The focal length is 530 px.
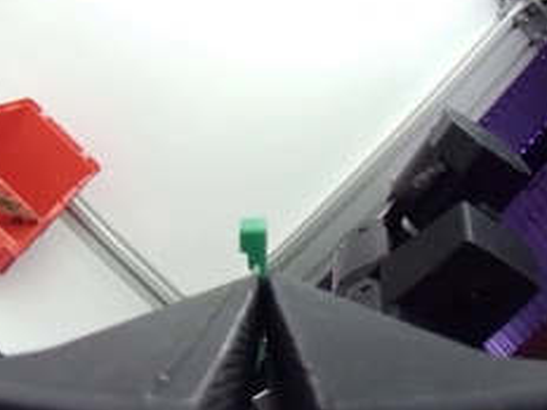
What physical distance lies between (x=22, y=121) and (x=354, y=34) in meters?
0.501

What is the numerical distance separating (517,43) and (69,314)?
29.46 inches

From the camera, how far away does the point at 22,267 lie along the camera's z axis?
601 mm

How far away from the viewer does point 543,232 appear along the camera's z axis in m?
2.534

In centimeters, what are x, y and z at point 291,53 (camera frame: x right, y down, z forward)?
(2.7, -22.7, 77.7)

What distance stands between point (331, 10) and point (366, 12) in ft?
0.180

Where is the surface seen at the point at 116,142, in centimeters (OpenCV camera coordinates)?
(-24.4, -9.4, 80.2)

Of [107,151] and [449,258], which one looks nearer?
[449,258]

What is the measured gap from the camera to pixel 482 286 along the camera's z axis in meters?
0.193

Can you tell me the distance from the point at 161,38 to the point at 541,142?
226.8 centimetres

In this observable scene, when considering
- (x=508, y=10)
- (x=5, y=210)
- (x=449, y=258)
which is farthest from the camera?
(x=508, y=10)

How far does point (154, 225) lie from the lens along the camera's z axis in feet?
2.719

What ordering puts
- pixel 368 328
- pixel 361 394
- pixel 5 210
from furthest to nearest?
pixel 5 210
pixel 368 328
pixel 361 394

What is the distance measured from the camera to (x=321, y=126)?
800mm

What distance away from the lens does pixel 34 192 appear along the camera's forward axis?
2.287 ft

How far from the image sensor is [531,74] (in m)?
2.474

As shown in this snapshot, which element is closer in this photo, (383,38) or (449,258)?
(449,258)

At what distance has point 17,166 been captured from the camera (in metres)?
0.685

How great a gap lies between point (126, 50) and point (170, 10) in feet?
0.304

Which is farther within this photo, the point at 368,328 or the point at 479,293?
the point at 479,293

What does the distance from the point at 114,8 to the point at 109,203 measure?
30.8cm

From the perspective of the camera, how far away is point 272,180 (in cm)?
81.6

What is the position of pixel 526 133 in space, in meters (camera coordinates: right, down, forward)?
(1.305, -0.341, 2.515)
